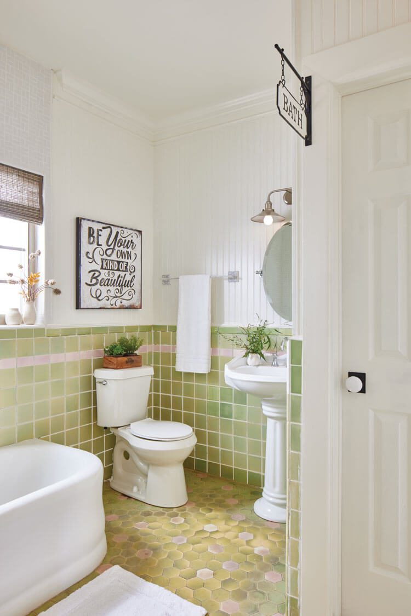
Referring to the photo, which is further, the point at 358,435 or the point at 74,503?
the point at 74,503

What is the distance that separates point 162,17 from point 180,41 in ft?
0.71

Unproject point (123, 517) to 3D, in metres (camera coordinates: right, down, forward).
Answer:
(-0.49, 1.24, 2.50)

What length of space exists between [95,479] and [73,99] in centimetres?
232

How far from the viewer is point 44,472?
231cm

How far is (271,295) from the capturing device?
2742 mm

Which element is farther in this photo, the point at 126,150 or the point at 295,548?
the point at 126,150

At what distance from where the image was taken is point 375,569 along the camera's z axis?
1488 mm

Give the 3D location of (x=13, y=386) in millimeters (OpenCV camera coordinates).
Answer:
(-1095, 450, 2404)

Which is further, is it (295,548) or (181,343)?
(181,343)

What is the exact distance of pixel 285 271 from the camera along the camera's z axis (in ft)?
8.80

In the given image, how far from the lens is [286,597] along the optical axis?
1650 millimetres

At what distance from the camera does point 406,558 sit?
143 centimetres

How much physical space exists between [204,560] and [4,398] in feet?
4.48

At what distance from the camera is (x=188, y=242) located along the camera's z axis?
10.5 ft

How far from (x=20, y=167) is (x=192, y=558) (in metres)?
2.32

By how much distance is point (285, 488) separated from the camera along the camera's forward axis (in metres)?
2.46

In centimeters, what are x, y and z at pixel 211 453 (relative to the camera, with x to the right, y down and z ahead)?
(5, 107, 309)

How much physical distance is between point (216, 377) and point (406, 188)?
196 centimetres

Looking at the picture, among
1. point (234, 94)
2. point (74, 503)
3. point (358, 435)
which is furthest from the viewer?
point (234, 94)

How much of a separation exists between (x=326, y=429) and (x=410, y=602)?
2.04ft

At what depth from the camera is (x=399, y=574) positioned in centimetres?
145

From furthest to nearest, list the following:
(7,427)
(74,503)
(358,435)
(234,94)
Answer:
(234,94) > (7,427) > (74,503) > (358,435)
